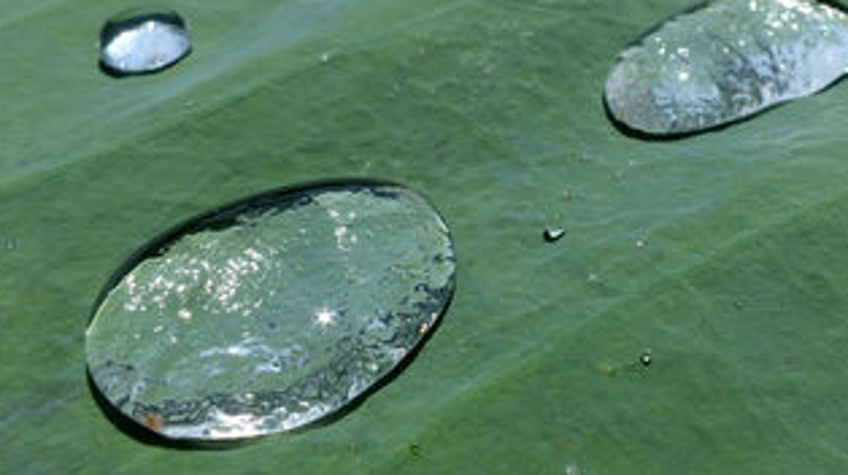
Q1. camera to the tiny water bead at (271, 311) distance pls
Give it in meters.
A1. ~0.070m

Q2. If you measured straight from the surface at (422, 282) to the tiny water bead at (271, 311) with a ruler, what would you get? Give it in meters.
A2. ~0.009m

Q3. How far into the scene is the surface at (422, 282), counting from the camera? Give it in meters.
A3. ~0.072m

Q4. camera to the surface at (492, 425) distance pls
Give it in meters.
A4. ~0.064m

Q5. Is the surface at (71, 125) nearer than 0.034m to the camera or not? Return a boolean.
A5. false

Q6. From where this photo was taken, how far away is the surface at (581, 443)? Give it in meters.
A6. ~0.064m

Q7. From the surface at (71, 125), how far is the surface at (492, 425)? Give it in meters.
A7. ~0.037m

